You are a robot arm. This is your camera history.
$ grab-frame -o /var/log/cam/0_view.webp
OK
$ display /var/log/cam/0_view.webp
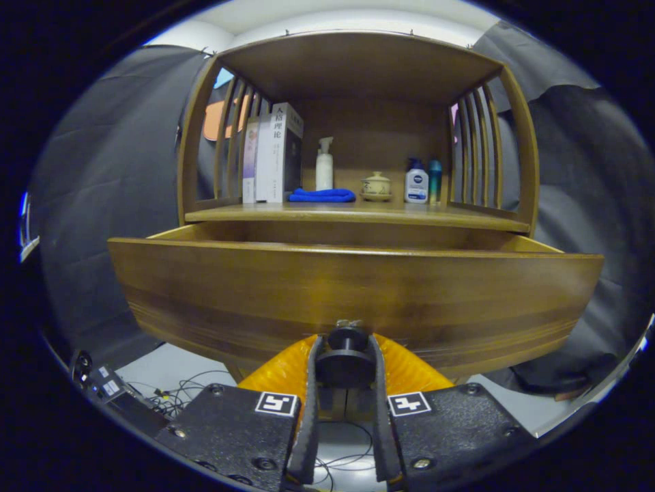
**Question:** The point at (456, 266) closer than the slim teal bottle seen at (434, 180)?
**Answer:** Yes.

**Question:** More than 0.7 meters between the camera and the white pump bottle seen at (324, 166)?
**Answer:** No.

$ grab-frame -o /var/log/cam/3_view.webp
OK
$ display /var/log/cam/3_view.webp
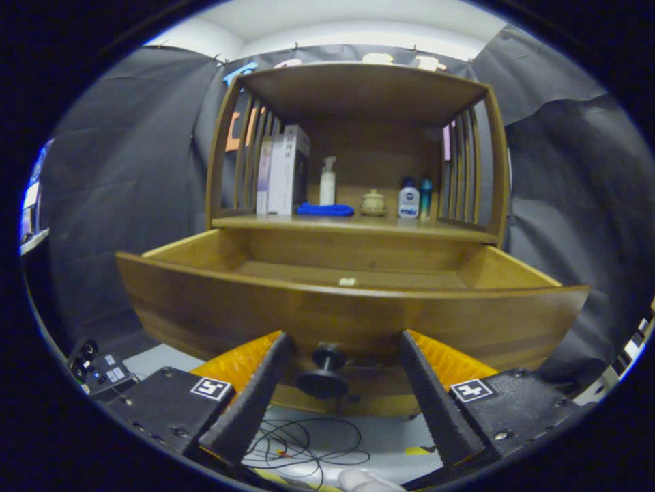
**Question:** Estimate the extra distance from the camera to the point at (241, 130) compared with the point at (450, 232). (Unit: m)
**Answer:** 0.077

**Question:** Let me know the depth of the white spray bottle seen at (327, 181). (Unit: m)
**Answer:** 0.655

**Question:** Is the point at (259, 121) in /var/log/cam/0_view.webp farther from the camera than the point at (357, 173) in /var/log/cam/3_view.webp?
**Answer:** No.

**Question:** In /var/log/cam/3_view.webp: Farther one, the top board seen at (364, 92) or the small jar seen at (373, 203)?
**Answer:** small jar

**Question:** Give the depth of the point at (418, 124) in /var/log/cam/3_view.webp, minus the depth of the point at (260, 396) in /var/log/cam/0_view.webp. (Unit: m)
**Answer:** 0.534

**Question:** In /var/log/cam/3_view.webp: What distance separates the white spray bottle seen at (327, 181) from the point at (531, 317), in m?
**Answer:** 0.633

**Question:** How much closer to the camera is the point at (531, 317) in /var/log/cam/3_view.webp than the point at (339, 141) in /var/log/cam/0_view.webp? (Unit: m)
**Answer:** 0.455

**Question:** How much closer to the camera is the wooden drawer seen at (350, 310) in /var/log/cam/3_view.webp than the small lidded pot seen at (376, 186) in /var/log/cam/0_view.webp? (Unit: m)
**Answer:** 0.385

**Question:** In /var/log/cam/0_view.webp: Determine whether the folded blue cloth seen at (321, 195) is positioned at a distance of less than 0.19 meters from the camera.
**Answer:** No.

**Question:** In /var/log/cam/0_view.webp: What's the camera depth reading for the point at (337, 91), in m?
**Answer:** 0.493

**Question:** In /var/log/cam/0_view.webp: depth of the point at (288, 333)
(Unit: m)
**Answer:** 0.156

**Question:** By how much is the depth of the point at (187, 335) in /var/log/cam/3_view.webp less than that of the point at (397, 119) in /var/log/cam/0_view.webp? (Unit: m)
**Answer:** 0.346

